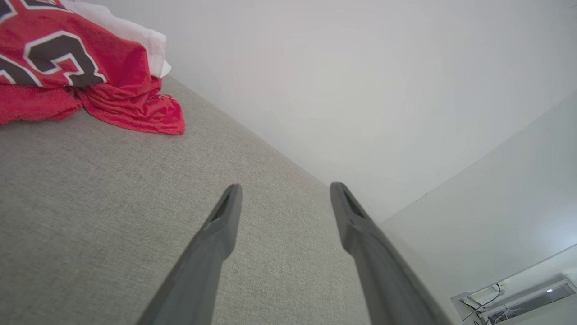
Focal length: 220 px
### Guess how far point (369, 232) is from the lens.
Approx. 7.1 cm

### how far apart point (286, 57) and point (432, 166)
Approx. 56.8 cm

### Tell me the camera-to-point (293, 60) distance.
Approx. 51.1 cm

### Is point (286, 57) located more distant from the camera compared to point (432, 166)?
No

